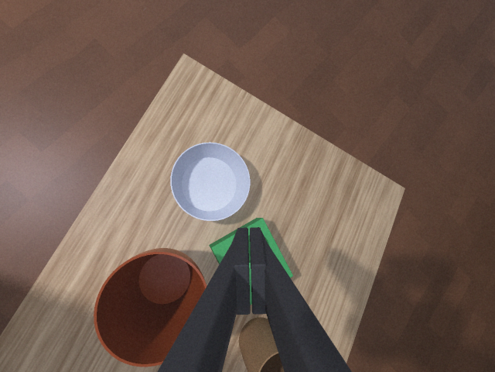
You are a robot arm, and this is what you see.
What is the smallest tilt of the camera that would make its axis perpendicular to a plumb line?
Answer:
75°
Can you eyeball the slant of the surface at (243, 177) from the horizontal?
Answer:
69°
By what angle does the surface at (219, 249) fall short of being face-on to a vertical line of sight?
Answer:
1°
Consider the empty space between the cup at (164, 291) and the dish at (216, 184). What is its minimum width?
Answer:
4.1 centimeters
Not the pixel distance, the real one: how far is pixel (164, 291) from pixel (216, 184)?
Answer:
14.5 centimeters
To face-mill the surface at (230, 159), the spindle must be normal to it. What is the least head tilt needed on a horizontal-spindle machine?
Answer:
22°
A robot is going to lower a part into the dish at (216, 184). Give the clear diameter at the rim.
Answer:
9.4 centimeters
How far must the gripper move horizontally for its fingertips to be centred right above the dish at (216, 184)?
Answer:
6.1 centimeters
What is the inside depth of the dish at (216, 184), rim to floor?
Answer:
2.8 centimeters
